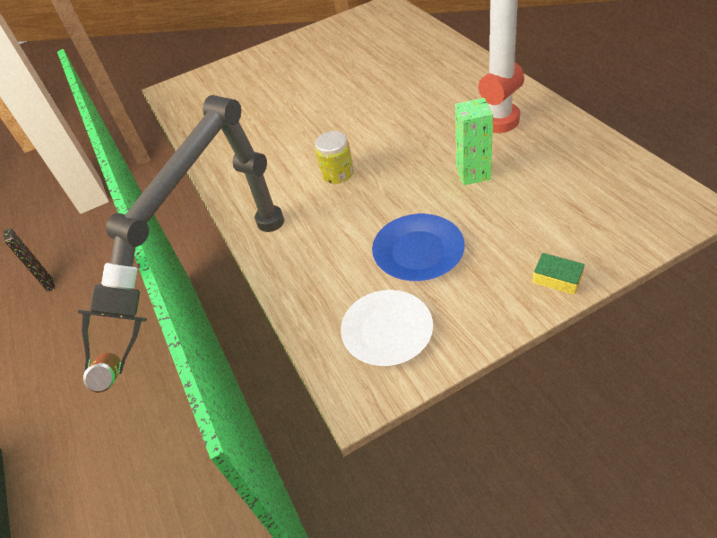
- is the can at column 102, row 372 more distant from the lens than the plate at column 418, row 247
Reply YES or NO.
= NO
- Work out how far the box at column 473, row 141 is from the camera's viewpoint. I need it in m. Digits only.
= 1.38
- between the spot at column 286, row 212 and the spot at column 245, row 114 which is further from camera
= spot at column 245, row 114
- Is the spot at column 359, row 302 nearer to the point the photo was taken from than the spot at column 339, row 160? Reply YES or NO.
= YES
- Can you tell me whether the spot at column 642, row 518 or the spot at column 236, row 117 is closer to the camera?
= spot at column 236, row 117
